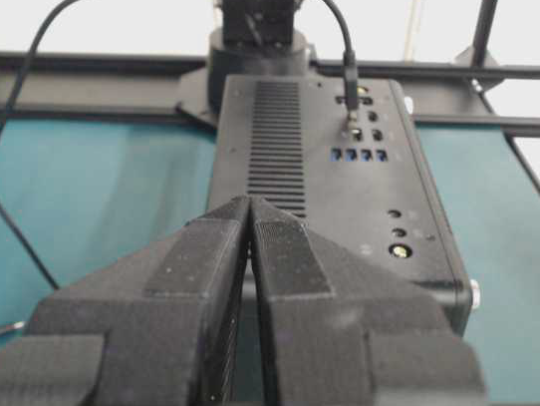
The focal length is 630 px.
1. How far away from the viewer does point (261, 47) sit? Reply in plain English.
Looking through the camera, point (261, 47) is about 66.6 cm away.
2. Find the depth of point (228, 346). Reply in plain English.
Point (228, 346) sits 10.1 cm from the camera.
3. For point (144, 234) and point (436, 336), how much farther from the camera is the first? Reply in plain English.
The depth gap between point (436, 336) and the farther point (144, 234) is 50.7 cm.
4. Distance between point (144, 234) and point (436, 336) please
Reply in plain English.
The segment joining point (144, 234) and point (436, 336) has a length of 52.4 cm.
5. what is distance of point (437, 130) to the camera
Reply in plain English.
From where the picture was taken, point (437, 130) is about 75.7 cm away.
